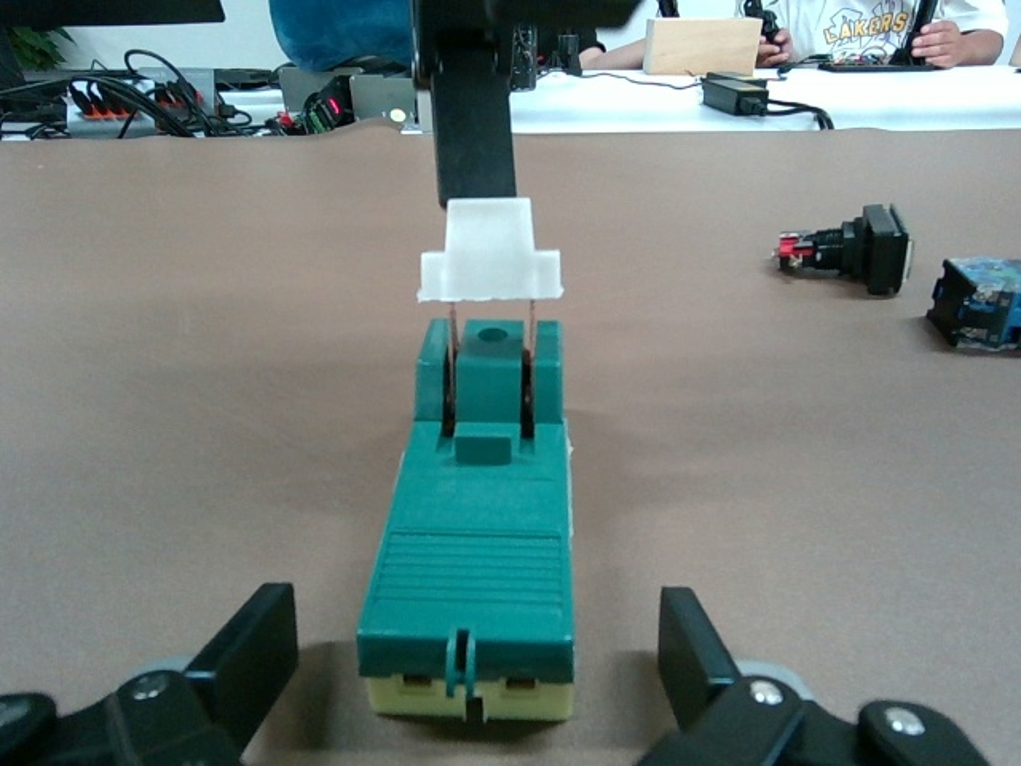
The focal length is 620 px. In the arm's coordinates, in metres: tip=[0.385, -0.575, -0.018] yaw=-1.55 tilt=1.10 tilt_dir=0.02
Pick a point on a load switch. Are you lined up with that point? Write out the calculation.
Load switch: at (477, 551)
Spot straight below the gripper: (476, 623)
Error right in the image ≈ 0.003 m
Error up in the image ≈ -0.009 m (measured parallel to the ground, though from here the point appears above the landing spot)
Image right, in the arm's axes = (cos(yaw), sin(yaw)) = (cos(-1.55), sin(-1.55)) = (0.021, -1.000)
Image up, in the arm's axes = (-sin(yaw), cos(yaw)) = (1.000, 0.021)
Move = error right × image right + error up × image up = 0.003 × (0.021, -1.000) + (-0.009) × (1.000, 0.021) = (-0.009, -0.003) m
Target = tip + move = (0.385, -0.575) + (-0.009, -0.003) = (0.376, -0.578) m
Distance to move = √((-0.009)² + (-0.003)²) = 0.009 m
Lined up (within 0.02 m)? 0.009 < 0.02, so yes
